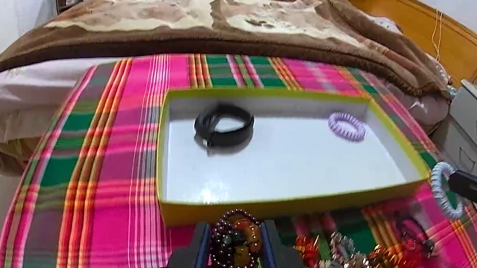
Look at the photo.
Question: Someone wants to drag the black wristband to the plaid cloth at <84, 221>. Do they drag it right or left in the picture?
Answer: Left

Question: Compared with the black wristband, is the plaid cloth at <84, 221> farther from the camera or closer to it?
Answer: Closer

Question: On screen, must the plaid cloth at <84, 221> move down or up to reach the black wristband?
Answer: Up

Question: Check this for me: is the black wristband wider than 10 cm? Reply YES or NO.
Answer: NO

